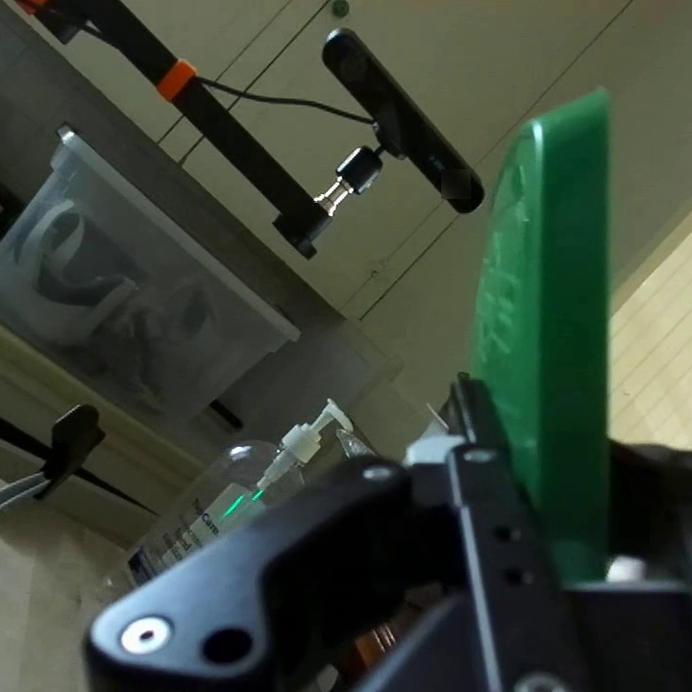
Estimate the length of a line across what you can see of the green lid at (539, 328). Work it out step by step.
True size ≈ 6.9 cm
Endpoints: (539, 519), (541, 116)
Apparent size = sqrt((541 - 539)^2 + (519 - 116)^2) = 403 px
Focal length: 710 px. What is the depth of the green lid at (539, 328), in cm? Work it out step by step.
Depth = focal length * true size / apparent size = 710 * 6.9 / 403 = 12.2 cm
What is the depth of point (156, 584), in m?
0.093
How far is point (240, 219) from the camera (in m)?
1.257
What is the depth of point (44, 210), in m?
0.940
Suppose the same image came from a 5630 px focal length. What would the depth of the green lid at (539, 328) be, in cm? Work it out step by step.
Depth = focal length * true size / apparent size = 5630 * 6.9 / 403 = 96.4 cm
